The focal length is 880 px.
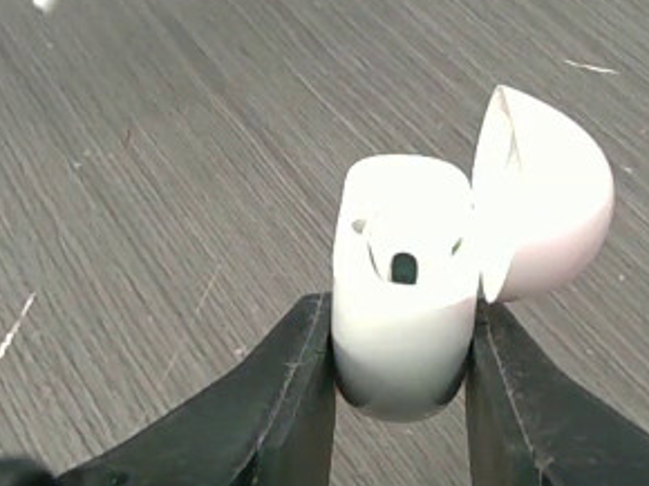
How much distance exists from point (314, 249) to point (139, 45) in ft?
0.435

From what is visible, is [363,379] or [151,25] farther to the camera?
[151,25]

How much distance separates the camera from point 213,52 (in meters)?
0.380

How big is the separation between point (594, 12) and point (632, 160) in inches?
3.71

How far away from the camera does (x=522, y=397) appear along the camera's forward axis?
0.097 m

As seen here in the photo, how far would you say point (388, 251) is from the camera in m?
0.121

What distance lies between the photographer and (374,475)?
26.6 centimetres

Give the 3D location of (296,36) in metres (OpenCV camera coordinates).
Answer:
(-0.012, -0.091, 0.387)

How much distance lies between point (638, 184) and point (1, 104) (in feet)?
0.836

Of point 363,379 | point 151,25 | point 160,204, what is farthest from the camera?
point 151,25

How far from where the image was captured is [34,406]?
281 millimetres

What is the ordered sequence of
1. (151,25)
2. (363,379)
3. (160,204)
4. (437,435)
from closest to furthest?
(363,379)
(437,435)
(160,204)
(151,25)

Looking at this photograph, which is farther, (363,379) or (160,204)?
(160,204)

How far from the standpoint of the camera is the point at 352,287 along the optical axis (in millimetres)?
118

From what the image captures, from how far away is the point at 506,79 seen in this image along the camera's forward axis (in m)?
0.372

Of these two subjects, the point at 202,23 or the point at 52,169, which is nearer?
the point at 52,169

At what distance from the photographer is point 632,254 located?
0.315 metres

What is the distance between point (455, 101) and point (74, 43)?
0.164m

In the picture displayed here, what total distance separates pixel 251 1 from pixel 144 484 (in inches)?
13.92

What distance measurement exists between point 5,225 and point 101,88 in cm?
7.4

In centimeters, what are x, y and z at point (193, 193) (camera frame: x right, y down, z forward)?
(-4.8, -1.8, 33.2)

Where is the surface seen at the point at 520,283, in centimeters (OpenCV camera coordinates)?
(2.6, 0.5, 11.5)

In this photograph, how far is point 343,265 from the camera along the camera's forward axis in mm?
121
